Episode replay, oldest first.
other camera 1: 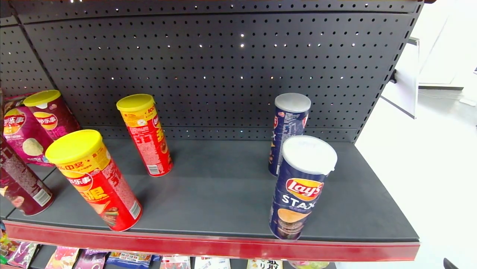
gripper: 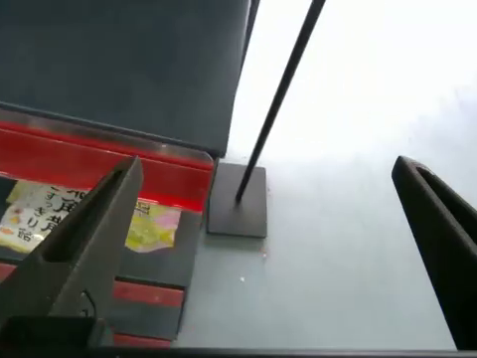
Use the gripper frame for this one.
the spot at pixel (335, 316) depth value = 1038 mm.
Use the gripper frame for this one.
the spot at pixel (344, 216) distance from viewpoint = 1189 mm.
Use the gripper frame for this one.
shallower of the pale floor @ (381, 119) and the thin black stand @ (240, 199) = The thin black stand.
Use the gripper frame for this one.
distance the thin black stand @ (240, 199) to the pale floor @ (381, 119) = 759 mm.
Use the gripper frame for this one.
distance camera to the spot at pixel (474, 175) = 1386 mm.
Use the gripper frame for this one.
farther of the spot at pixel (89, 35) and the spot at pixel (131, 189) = The spot at pixel (89, 35).
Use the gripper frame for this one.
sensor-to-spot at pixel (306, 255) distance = 1105 mm.
